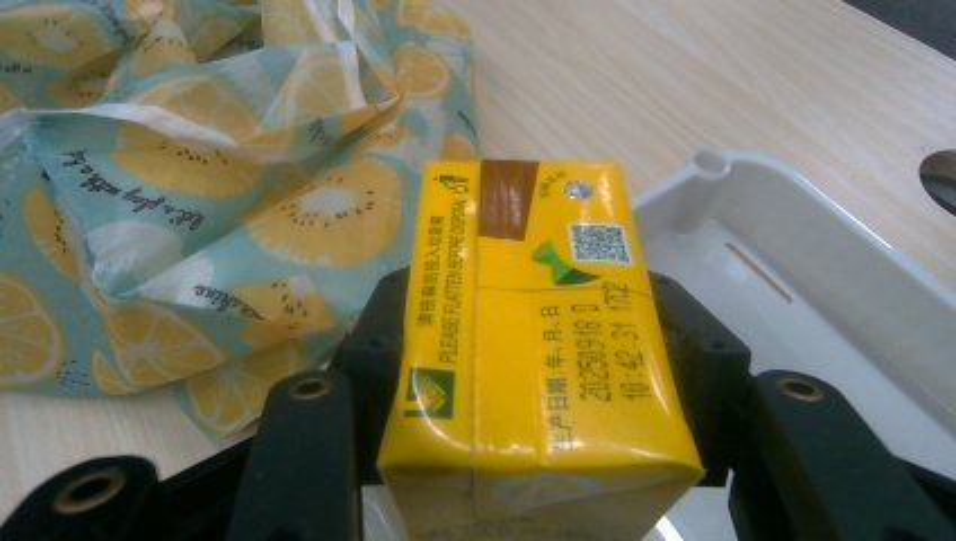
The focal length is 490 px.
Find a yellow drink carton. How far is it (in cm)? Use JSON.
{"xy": [540, 451], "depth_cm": 6.7}
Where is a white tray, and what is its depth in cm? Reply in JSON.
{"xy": [842, 316], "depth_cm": 19.4}
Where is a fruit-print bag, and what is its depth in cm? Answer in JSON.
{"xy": [224, 127], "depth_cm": 15.7}
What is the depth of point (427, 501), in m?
0.076
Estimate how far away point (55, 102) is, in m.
0.267
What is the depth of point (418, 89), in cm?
19.7
